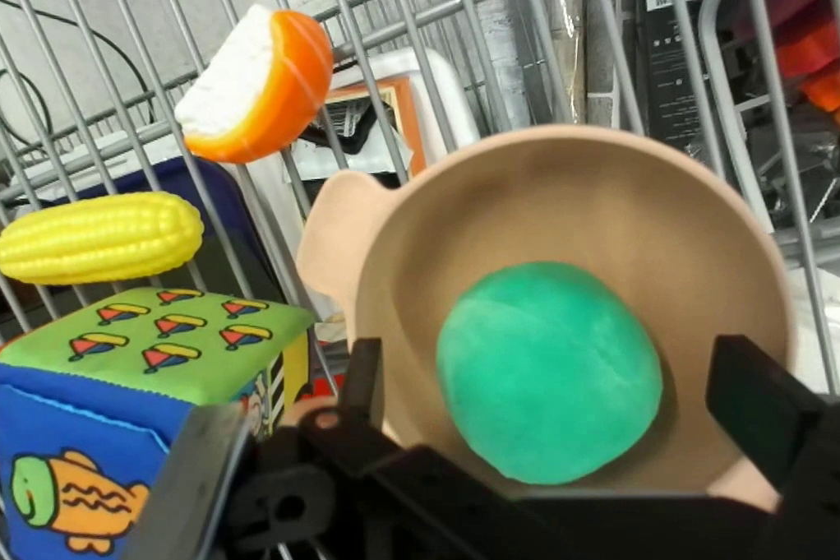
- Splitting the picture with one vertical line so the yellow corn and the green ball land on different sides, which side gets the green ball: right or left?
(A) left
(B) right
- (B)
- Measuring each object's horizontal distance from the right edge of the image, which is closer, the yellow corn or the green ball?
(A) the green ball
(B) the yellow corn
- (A)
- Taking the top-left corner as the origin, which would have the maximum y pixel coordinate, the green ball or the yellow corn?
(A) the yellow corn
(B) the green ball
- (B)
